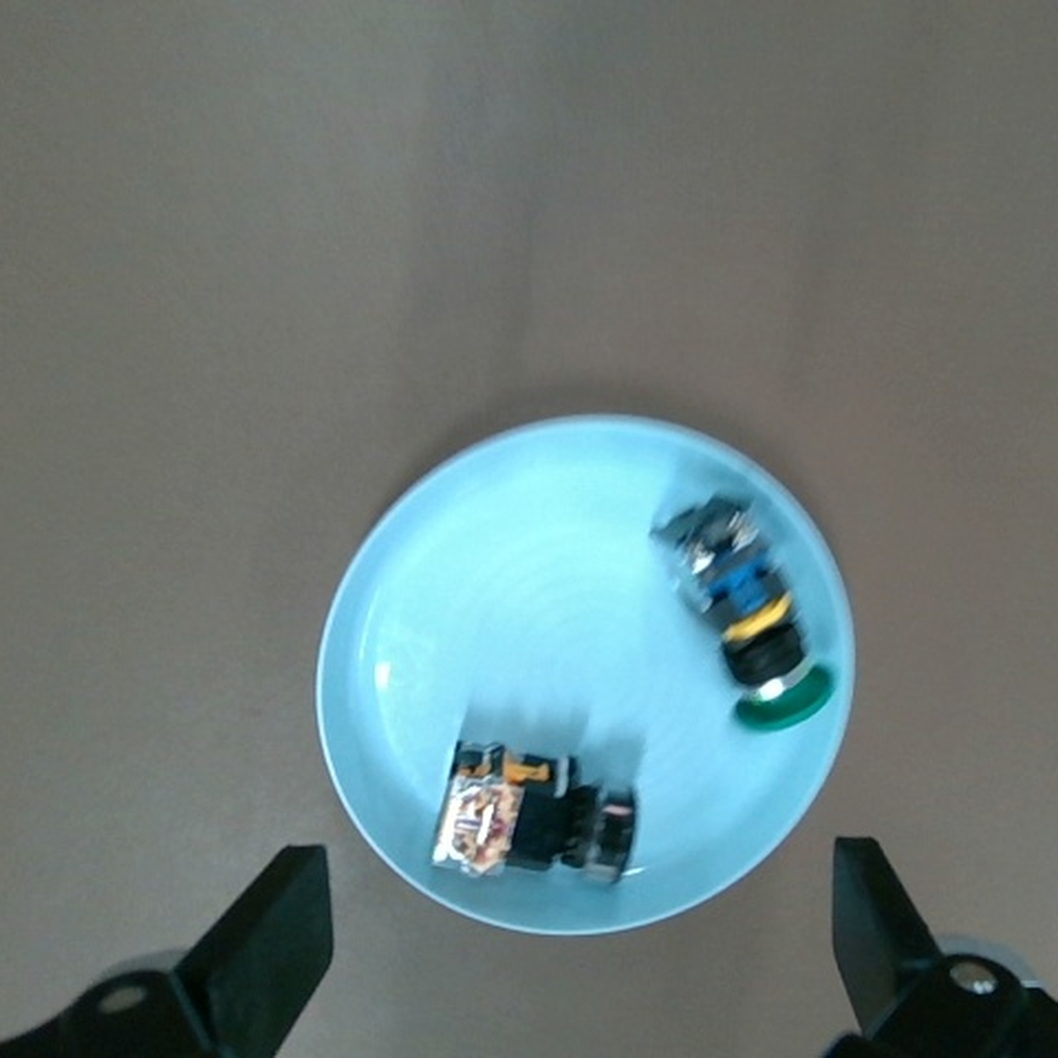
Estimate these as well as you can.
### how wide would u say the plate is
A: 0.18 m B: 0.09 m
A

### If I'm looking through this camera, how far away is the plate?
A: 0.13 m B: 0.20 m C: 0.30 m
C

